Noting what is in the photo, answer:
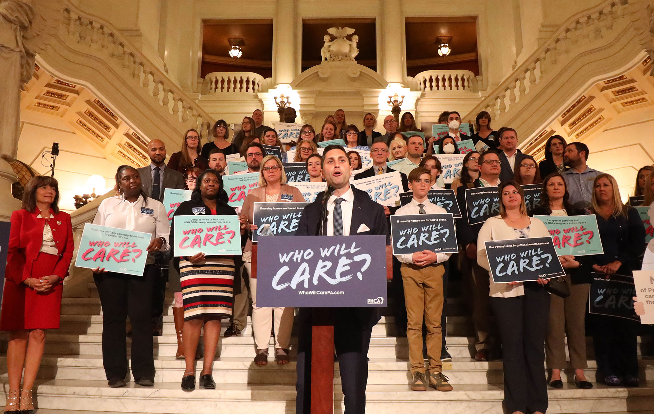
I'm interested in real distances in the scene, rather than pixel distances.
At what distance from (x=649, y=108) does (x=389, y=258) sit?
400 inches

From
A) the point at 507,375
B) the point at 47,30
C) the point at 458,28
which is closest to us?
the point at 507,375

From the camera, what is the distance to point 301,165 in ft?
20.6

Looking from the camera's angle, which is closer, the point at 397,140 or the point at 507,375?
the point at 507,375

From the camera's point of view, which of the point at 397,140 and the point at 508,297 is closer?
the point at 508,297

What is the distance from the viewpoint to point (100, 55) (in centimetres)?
1001

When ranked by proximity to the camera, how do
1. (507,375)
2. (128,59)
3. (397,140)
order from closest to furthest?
(507,375) < (397,140) < (128,59)

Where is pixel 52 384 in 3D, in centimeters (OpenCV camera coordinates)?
(-222, 144, 454)

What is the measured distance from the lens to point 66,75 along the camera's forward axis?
943 cm

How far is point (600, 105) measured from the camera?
10.8m

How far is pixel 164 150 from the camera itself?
19.8 ft

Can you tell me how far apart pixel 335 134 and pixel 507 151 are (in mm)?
2646

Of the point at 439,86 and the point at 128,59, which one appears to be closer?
the point at 128,59

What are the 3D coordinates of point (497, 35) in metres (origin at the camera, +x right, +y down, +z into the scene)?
(4.55, -4.58, 14.99)

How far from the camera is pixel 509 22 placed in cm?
1452

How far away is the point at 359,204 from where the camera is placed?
10.7 ft

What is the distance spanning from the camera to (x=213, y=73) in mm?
15422

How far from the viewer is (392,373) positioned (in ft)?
15.0

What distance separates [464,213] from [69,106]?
8.98 meters

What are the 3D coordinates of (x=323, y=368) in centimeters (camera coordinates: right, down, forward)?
(-2, 80, 277)

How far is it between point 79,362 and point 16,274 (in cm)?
96

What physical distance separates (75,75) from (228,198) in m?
5.98

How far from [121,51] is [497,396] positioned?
9222mm
